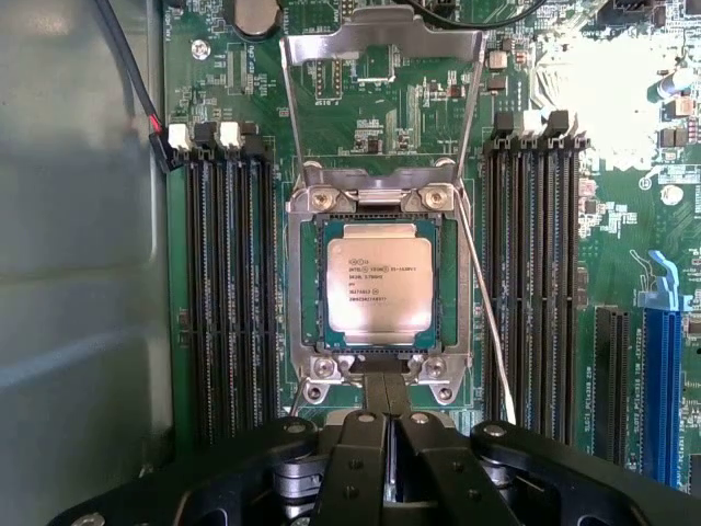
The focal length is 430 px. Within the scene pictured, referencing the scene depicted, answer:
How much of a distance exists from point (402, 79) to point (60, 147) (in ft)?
0.420

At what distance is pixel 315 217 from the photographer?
0.592 ft

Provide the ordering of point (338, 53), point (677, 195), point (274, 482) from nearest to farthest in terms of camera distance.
point (274, 482) → point (338, 53) → point (677, 195)

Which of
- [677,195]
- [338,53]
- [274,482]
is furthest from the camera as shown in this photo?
[677,195]

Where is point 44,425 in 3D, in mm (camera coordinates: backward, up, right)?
(-121, -45, -87)

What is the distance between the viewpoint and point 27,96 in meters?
0.114

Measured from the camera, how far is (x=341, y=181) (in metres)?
0.180

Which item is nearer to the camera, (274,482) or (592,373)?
(274,482)

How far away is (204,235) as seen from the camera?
185mm

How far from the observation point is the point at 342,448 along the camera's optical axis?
9.3cm

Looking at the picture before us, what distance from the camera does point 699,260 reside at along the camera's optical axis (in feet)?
0.586

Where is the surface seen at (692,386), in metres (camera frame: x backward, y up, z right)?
(-0.182, -0.050, 0.146)

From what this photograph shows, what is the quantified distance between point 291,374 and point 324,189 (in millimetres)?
81

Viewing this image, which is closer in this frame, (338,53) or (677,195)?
(338,53)

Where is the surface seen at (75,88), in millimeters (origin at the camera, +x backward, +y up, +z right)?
(-132, 56, -85)

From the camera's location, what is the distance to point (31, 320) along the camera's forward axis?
0.377ft

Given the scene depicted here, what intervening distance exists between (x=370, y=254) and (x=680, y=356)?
0.139m

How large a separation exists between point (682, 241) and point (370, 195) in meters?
0.132

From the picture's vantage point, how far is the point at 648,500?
76 mm

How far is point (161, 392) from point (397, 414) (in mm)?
120

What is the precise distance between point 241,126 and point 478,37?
0.101m

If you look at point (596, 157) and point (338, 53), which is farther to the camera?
point (596, 157)

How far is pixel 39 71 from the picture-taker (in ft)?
0.386
